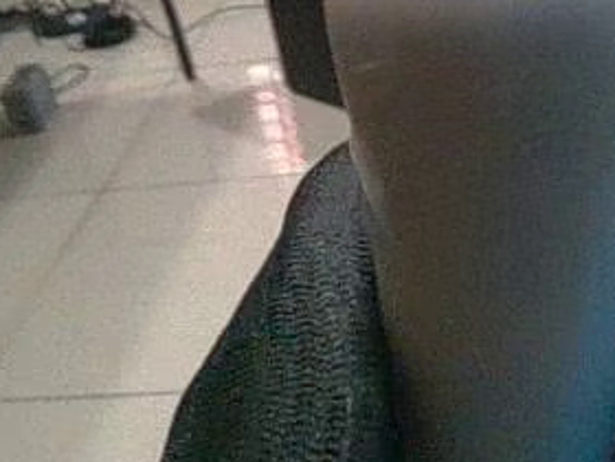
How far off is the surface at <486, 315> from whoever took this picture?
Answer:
Depth: 0.057 meters.
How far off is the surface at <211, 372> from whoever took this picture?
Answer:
Depth: 0.065 meters.
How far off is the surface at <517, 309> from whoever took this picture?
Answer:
Depth: 0.057 meters.
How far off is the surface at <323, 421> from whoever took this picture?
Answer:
Depth: 0.058 meters.
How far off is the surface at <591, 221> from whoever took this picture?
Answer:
Depth: 0.054 meters.
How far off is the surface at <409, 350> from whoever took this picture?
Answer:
Depth: 0.063 meters.
